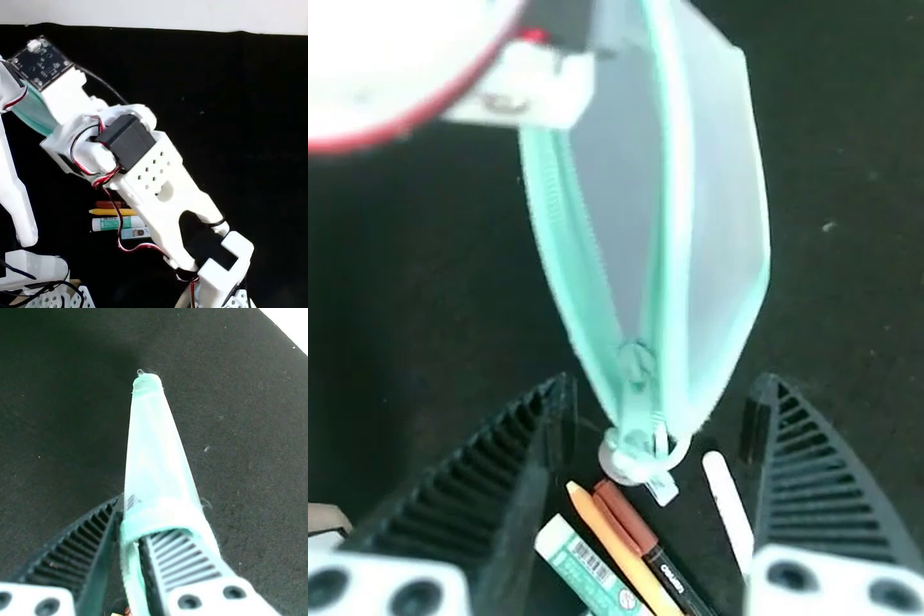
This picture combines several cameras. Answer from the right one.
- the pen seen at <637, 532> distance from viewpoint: 290mm
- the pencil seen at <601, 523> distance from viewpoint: 289mm
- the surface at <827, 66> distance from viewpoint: 389mm
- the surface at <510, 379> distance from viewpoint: 319mm
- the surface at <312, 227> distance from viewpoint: 341mm
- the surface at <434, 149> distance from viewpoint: 352mm
